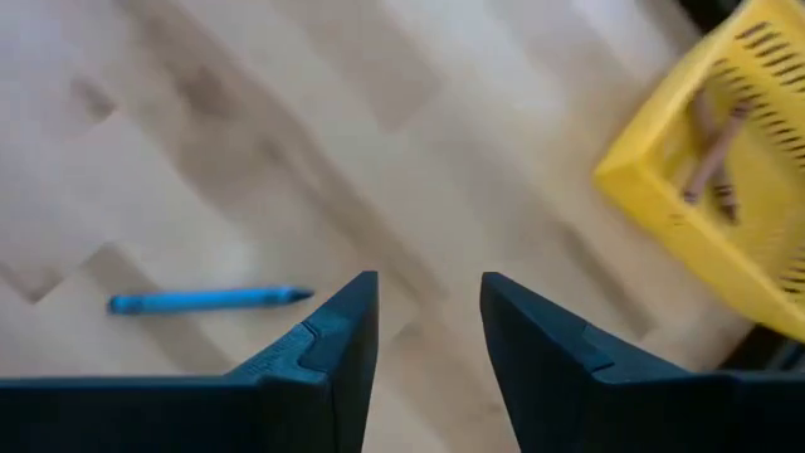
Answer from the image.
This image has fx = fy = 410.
Which direction, right or left, do you sweep the blue crayon to get it farther from the gripper, as the camera sees it?
Left.
To grab the blue crayon, should the gripper move toward the right or left side of the image?
Left.
